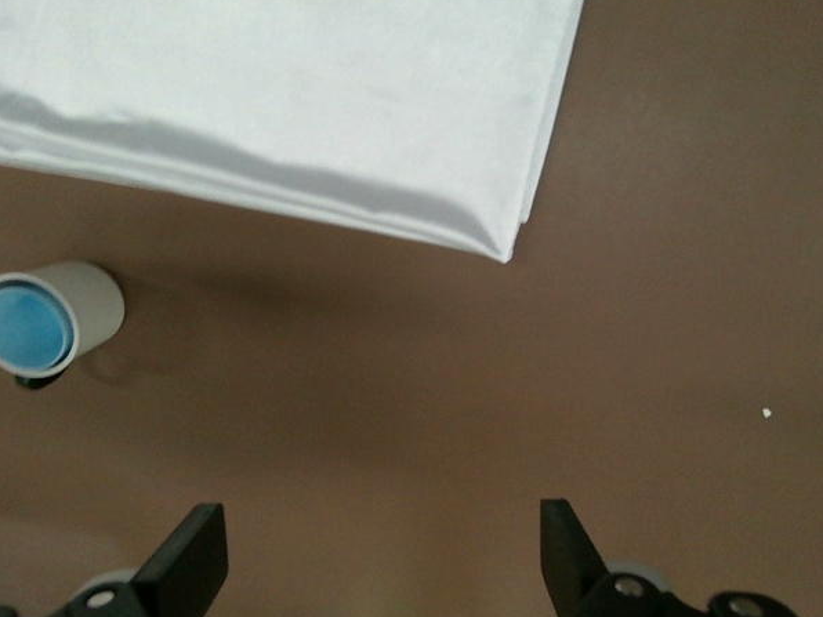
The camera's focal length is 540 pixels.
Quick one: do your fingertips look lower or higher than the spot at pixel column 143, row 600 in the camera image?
In the camera image, the fingertips appear higher than the spot at pixel column 143, row 600.

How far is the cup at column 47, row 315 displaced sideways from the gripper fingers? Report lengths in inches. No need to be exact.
Looks like 12 in to the left.

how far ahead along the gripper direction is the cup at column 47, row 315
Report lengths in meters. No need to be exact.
Something like 0.30 m.

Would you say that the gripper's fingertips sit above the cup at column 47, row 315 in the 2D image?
No.

